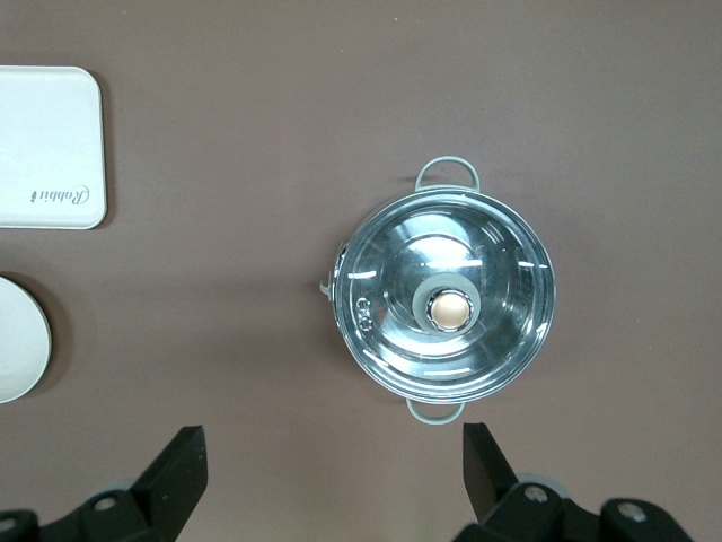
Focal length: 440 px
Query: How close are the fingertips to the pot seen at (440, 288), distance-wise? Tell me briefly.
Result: 29.0 cm in a straight line.
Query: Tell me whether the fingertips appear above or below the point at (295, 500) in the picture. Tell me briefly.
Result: In the picture, the fingertips are above the point at (295, 500).
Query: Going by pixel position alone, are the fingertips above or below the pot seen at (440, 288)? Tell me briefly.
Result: In the photo, the fingertips are below the pot seen at (440, 288).
